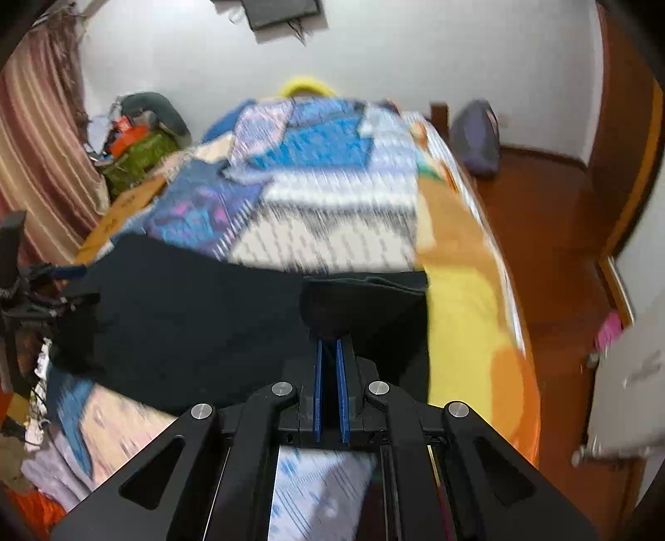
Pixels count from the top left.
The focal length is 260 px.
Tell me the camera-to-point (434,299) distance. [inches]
9
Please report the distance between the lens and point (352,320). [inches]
4
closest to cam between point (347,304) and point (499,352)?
point (347,304)
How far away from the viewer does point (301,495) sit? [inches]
6
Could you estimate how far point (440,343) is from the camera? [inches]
8
